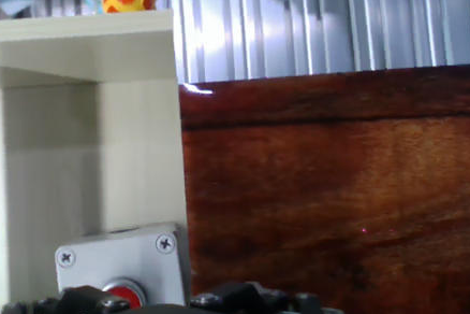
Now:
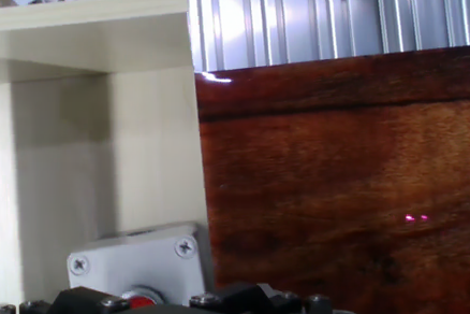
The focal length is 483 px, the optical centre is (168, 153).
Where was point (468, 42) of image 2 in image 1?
[434, 62]
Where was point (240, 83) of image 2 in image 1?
[221, 95]
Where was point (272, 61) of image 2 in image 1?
[250, 75]
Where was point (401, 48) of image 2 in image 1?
[372, 67]
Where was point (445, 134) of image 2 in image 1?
[412, 149]
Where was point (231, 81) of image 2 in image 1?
[212, 92]
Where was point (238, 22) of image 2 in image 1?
[219, 36]
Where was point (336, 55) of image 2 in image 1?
[311, 71]
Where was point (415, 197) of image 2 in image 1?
[384, 208]
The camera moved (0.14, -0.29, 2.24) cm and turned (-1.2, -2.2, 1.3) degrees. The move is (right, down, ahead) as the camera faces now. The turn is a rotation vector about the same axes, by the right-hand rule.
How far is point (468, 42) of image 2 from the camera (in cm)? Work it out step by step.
Same point in image 1: (434, 62)
Lens distortion: small
Corrected for the turn = (434, 62) rotated by (1.2, 2.2, -1.3) degrees = (458, 43)
Shift in x = 458 - 468 = -10 px
Pixels from centre = 458 - 168 = 290 px
Depth = (focal length * move right - pixels from centre * move ahead) / shift = (483 * 0.14 - 290 * 2.24) / (-10) = (67.62 - 649.6) / (-10) = -581.98 / (-10) = 58.2 cm
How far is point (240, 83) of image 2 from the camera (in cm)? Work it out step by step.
Same point in image 1: (221, 95)
Lens distortion: small
Corrected for the turn = (221, 95) rotated by (1.2, 2.2, -1.3) degrees = (239, 83)
Shift in x = 239 - 240 = -1 px, too small to triangulate
Estimated depth: about 60.0 cm
